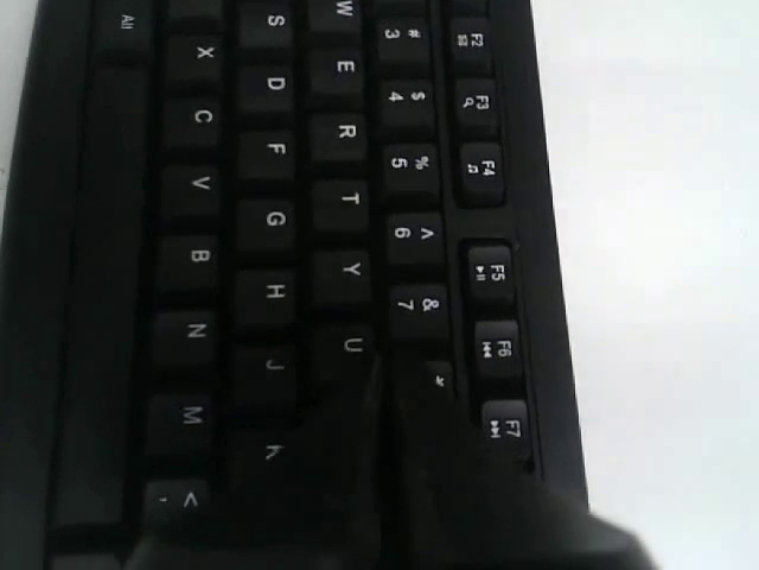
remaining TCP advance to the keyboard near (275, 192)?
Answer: 1.9 inches
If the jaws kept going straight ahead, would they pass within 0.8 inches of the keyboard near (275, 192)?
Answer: no
